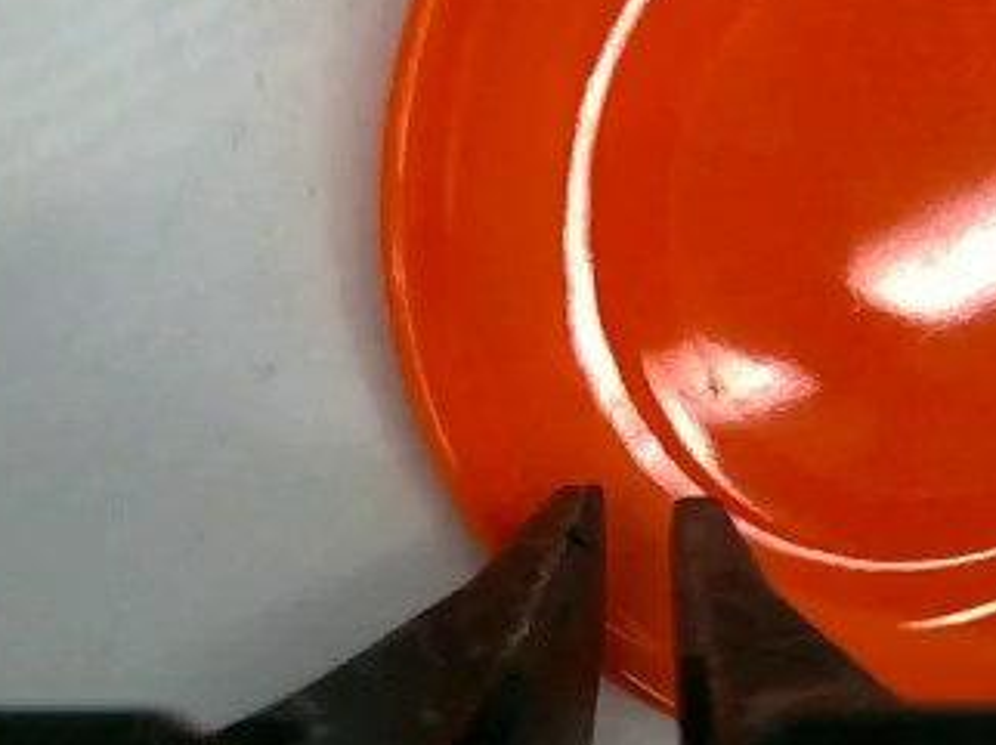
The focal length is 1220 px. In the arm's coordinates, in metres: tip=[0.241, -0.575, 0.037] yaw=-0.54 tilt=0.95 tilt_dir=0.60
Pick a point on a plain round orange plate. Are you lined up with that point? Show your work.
Plain round orange plate: at (948, 159)
Going straight down, the gripper lands at: (593, 510)
Error right in the picture ≈ 0.052 m
Error up in the picture ≈ 0.047 m
Picture right, in the arm's axes = (cos(yaw), sin(yaw)) = (cos(-0.54), sin(-0.54)) = (0.858, -0.514)
Picture up, in the arm's axes = (-sin(yaw), cos(yaw)) = (0.514, 0.858)
Move = error right × picture right + error up × picture up = 0.052 × (0.858, -0.514) + 0.047 × (0.514, 0.858) = (0.069, 0.014) m
New position = tip + move = (0.241, -0.575) + (0.069, 0.014) = (0.310, -0.561) m
Distance to move = √(0.069² + 0.014²) = 0.070 m
Lined up (within 0.02 m)? 0.070 ≥ 0.02, so no
